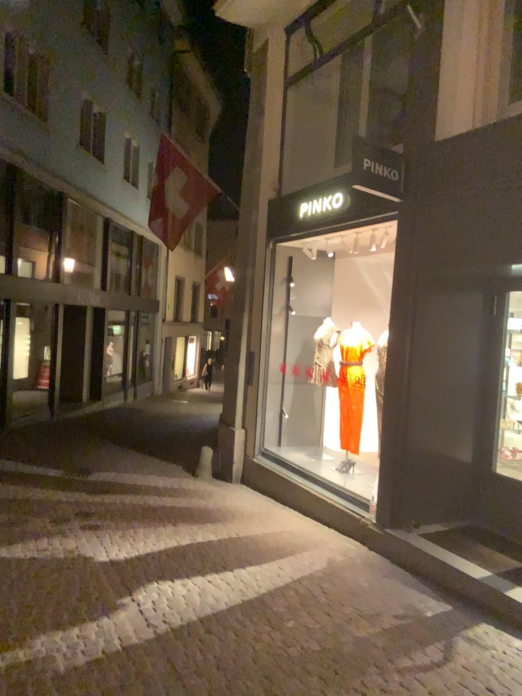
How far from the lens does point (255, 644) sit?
136 inches

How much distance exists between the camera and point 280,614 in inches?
152

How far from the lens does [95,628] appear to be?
142 inches

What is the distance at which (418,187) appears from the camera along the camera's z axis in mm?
4941

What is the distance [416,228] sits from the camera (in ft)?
16.3

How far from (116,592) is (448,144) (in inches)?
167

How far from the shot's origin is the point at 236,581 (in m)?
4.36

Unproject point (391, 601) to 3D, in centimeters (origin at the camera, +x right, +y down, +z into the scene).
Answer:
(93, 184, 409)

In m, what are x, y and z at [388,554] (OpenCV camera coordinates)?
(1.10, 1.82, 4.94)

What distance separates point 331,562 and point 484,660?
5.32ft

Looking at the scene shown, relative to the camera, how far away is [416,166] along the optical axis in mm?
4984

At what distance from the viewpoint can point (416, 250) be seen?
16.3ft

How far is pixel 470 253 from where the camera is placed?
14.6ft

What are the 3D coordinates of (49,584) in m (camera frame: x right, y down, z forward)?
(-1.54, 1.78, 4.23)
